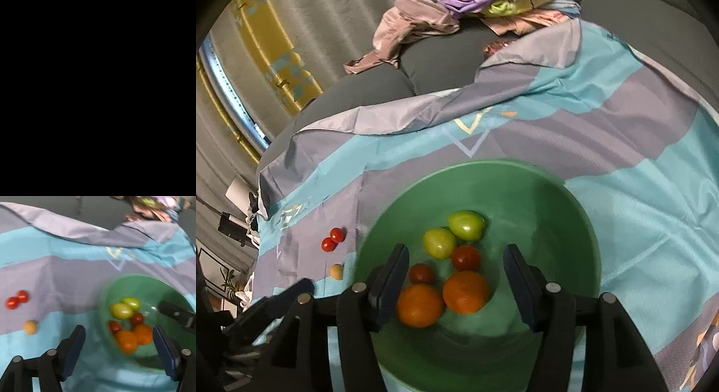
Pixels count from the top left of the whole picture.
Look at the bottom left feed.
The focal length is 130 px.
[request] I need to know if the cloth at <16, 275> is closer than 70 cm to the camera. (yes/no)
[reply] Yes.
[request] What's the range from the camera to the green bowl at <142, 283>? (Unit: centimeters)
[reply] ~27.9 cm.
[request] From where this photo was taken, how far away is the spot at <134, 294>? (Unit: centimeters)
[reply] ~29.4 cm.
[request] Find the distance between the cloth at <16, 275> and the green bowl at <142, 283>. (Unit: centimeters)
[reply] ~30.5 cm.
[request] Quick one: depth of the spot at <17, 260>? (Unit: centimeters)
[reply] ~32.7 cm.
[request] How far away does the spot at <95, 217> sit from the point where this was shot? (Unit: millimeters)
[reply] ~510 mm.
